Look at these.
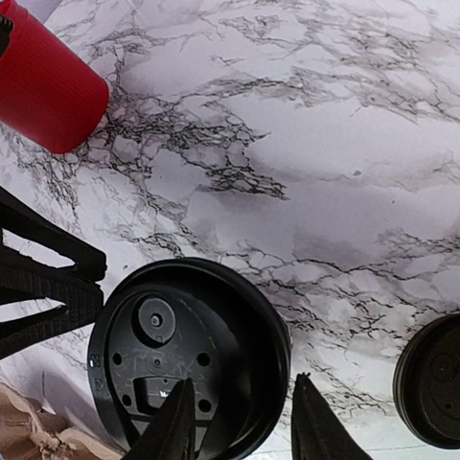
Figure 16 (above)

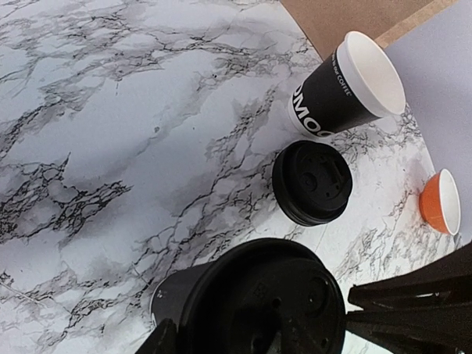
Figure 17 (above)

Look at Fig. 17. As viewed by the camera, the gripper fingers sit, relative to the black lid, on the left.
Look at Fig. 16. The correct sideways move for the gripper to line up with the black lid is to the right.
